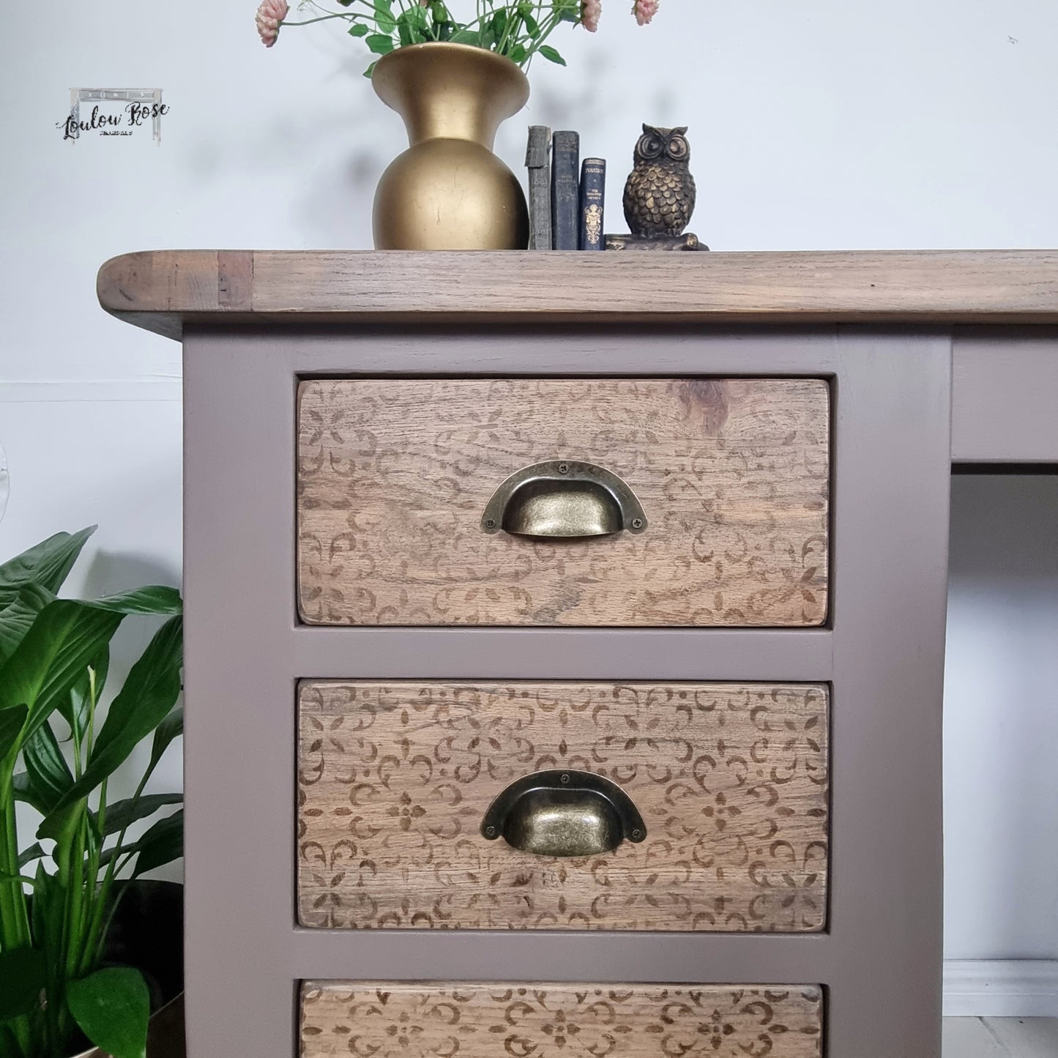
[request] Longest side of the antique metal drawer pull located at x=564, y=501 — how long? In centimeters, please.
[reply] ~8.9 centimetres
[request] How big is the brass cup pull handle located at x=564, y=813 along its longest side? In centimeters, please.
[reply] ~9.1 centimetres
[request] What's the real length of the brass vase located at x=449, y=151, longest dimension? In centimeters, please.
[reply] ~14.7 centimetres
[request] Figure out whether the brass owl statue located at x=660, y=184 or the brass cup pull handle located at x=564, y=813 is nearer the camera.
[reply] the brass cup pull handle
